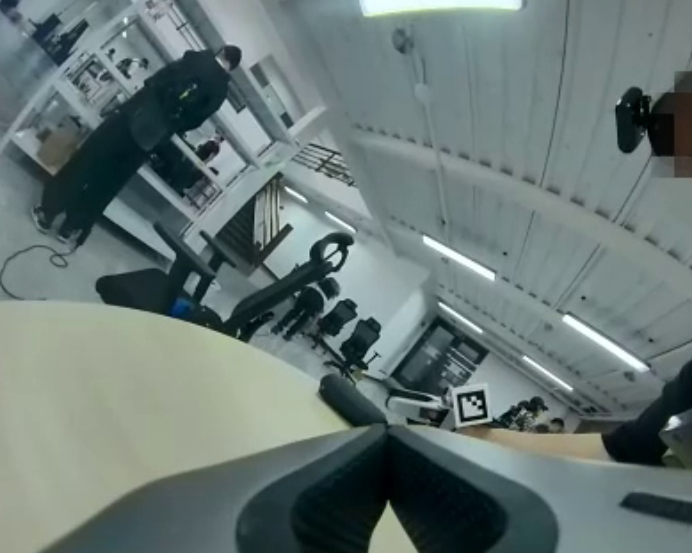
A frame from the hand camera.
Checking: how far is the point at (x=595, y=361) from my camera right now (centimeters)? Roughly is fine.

319 cm.

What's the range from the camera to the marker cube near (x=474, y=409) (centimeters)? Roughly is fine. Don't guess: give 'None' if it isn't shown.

40 cm.

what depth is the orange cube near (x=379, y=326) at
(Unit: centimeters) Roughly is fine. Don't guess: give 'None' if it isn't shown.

None

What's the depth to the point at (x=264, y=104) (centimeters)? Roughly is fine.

234 cm.

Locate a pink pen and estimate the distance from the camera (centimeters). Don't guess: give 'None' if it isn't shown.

None

